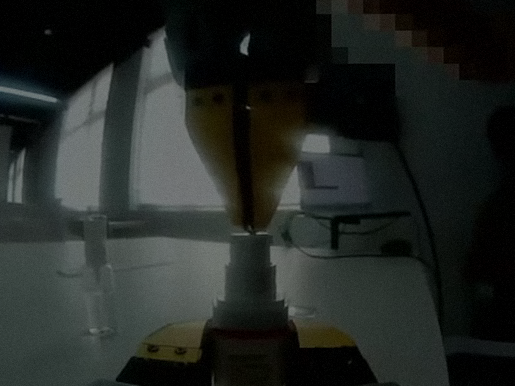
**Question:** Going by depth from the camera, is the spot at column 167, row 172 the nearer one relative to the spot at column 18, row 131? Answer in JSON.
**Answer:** {"value": true}

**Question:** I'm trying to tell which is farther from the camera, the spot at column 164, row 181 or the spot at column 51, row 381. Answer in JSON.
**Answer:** {"value": "spot at column 164, row 181"}

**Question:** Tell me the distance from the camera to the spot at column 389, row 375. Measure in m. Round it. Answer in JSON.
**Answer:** {"value_m": 0.15}

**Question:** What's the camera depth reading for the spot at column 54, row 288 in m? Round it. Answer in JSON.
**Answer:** {"value_m": 0.33}

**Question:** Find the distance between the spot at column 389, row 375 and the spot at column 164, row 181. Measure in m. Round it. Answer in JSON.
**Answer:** {"value_m": 2.12}

